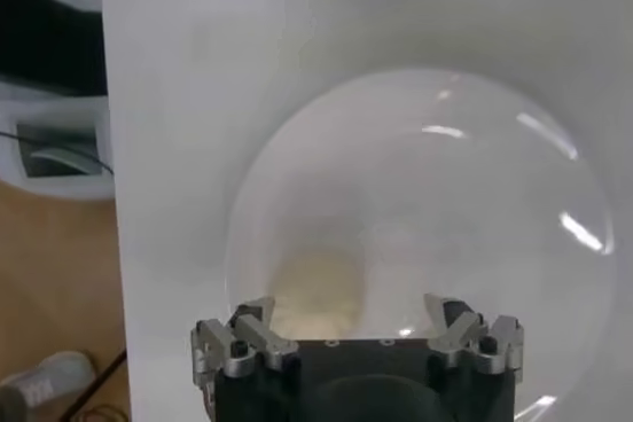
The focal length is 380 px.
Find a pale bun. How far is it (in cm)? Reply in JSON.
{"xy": [321, 279], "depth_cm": 31.8}
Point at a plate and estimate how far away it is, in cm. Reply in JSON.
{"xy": [515, 205], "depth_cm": 31.5}
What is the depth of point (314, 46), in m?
0.315
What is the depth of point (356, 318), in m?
0.322
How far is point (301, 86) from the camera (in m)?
0.316
